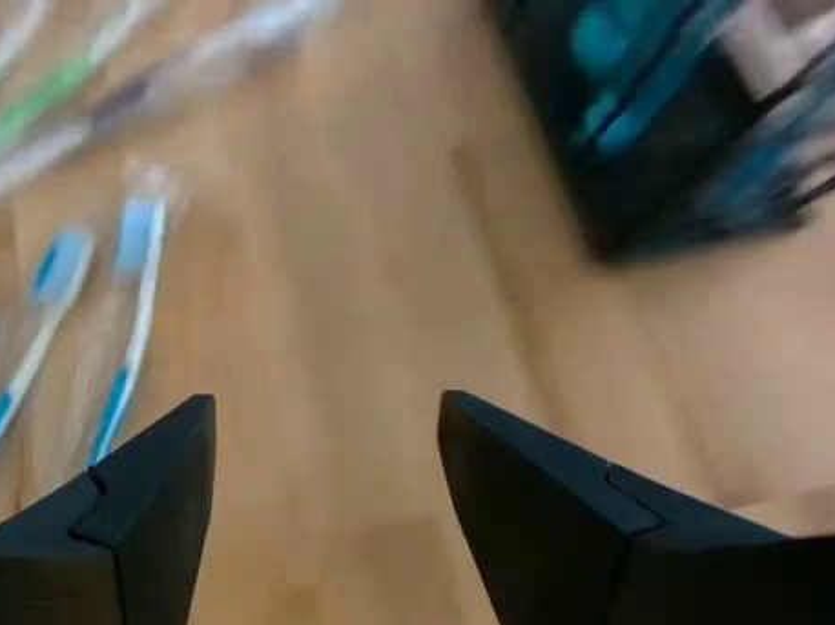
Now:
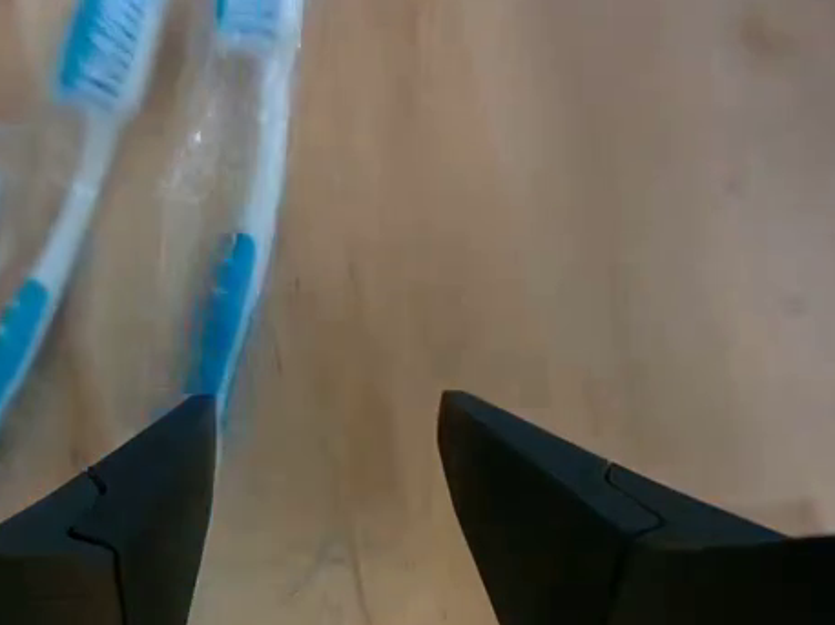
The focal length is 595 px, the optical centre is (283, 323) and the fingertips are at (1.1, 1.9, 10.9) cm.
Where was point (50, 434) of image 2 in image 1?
[2, 485]
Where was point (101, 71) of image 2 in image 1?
[56, 282]
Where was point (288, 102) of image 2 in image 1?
[153, 298]
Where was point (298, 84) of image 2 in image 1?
[158, 290]
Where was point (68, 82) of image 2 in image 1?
[39, 287]
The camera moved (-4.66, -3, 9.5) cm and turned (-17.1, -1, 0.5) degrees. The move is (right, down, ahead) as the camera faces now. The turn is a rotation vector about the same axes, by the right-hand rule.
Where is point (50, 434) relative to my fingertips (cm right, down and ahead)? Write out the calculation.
Match in image 1: (2, 485)
Lens distortion: small
Without the rotation = (2, 485) rotated by (17.1, 1, -0.5) degrees = (25, 305)
Disparity in y = 305 − 434 = -129 px
Pixels from centre = 305 − 323 = -18 px
Depth = (focal length × move down − pixels from centre × move ahead) ÷ disparity = (595 × (-3) − (-18) × 9.5) ÷ (-129) = (-1785 − (-171)) ÷ (-129) = -1614 ÷ (-129) = 12.5 cm
Right of the camera = (x − centre x) × depth ÷ focal length = (50 − 283) × 12.5 ÷ 595 = -4.9 cm
Down from the camera = (y − centre y) × depth ÷ focal length = (434 − 323) × 12.5 ÷ 595 = 2.3 cm
Offset = (right, down, depth) − fingertips = (-4.9, 2.3, 12.5) − (1.1, 1.9, 10.9) = (-6.0, 0.4, 1.6) cm
Is that point where the fingertips would close? no
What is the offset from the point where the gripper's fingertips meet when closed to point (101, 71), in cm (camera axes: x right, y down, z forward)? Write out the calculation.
Match in image 1: (56, 282)
Lens distortion: small
Without the rotation = (56, 282) rotated by (17.1, 1, -0.5) degrees = (52, 97)
Disparity in x = 52 − 101 = -49 px
Pixels from centre = 52 − 283 = -231 px
Depth = (focal length × move right − pixels from centre × move ahead) ÷ disparity = (595 × (-4.66) − (-231) × 9.5) ÷ (-49) = (-2772.7 − (-2194.5)) ÷ (-49) = -578.2 ÷ (-49) = 11.8 cm
Right of the camera = (x − centre x) × depth ÷ focal length = (101 − 283) × 11.8 ÷ 595 = -3.6 cm
Down from the camera = (y − centre y) × depth ÷ focal length = (71 − 323) × 11.8 ÷ 595 = -5.0 cm
Offset = (right, down, depth) − fingertips = (-3.6, -5.0, 11.8) − (1.1, 1.9, 10.9) = (-4.7, -6.9, 0.9) cm
Is that point where the fingertips would close? no
